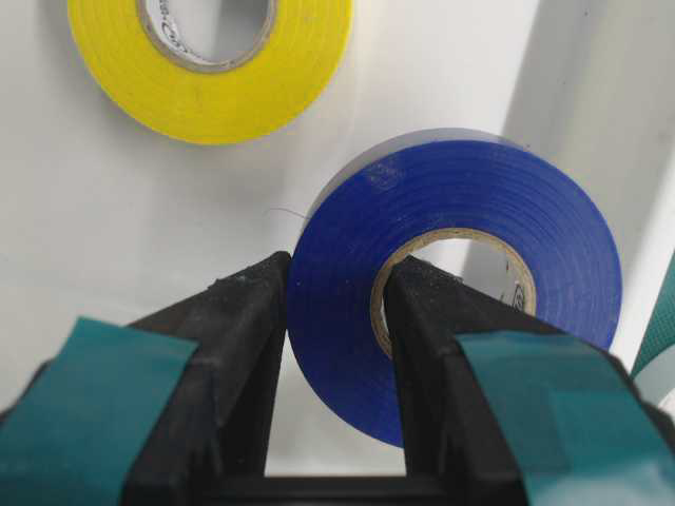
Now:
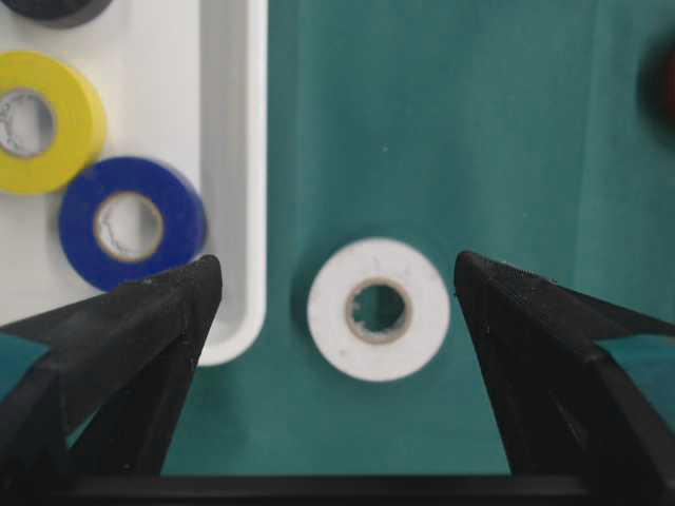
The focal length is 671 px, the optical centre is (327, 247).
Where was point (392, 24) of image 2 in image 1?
out of view
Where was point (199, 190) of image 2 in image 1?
hidden
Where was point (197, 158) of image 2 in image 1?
[505, 121]
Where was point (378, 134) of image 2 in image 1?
out of view
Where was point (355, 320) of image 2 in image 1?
out of view
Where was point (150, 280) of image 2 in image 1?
on the gripper
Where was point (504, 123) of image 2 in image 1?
out of view
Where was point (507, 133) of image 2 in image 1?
out of view
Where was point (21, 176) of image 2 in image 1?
[184, 105]
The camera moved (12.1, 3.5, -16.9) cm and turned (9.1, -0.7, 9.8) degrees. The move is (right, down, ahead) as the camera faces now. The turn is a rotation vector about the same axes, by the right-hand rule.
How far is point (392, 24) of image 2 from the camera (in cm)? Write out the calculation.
In image 1: out of view, so can't triangulate
Depth ≈ 35.8 cm
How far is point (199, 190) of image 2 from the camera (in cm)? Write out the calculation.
In image 1: hidden, so can't triangulate
Depth ≈ 37.1 cm
